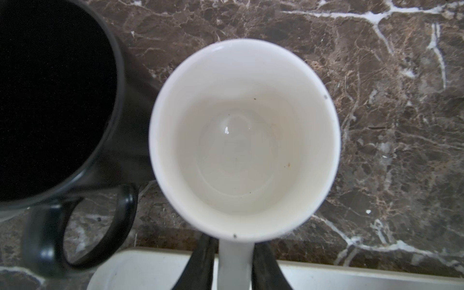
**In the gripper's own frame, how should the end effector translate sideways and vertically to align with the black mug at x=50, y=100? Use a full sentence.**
Aligning the claw with the black mug at x=50, y=100 in the gripper's frame takes 10.5 cm to the left and 6.6 cm up.

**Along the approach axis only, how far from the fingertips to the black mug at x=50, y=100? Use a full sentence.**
Projected onto the approach axis, the distance from the fingertips to the black mug at x=50, y=100 comes to 3.5 cm.

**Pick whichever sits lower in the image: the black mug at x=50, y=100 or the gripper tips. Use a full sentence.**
In the image, the gripper tips appear lower than the black mug at x=50, y=100.

